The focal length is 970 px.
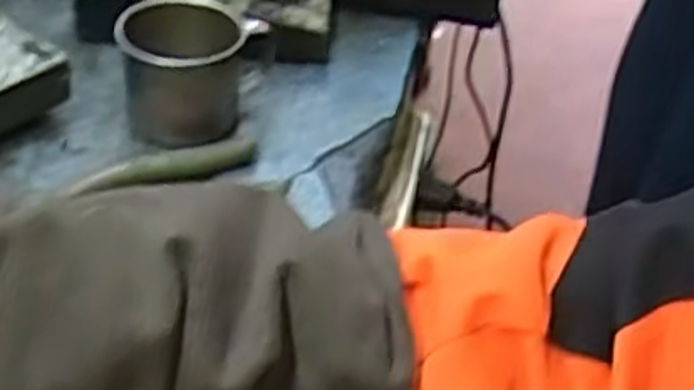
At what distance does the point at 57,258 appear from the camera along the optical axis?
0.874 ft

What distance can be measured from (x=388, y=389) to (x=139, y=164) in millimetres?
256

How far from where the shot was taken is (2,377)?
0.804 ft

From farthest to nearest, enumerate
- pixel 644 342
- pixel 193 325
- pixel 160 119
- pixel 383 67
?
1. pixel 383 67
2. pixel 160 119
3. pixel 644 342
4. pixel 193 325

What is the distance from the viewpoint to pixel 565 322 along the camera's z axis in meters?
0.328

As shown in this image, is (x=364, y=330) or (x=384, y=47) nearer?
(x=364, y=330)

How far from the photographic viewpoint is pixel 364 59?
0.638m

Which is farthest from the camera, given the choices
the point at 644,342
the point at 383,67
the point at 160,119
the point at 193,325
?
the point at 383,67

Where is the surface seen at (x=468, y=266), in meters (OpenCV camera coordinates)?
(0.041, 0.024, 0.324)

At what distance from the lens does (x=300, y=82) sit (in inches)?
23.69

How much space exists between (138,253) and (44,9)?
43.1cm

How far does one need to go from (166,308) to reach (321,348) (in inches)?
1.96

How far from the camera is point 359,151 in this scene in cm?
55.3

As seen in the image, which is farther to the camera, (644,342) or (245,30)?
(245,30)

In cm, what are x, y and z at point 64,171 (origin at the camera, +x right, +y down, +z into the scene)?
(-15.1, -1.3, 51.2)

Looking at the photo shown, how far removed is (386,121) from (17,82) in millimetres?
211

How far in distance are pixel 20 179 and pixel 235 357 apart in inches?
10.96

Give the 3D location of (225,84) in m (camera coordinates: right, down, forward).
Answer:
(-0.072, -0.066, 0.570)

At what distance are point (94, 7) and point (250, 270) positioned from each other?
1.222 feet

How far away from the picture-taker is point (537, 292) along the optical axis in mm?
317

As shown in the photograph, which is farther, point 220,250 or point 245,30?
point 245,30

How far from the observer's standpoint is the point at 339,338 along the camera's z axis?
292mm

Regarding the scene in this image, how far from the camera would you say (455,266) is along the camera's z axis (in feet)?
1.061
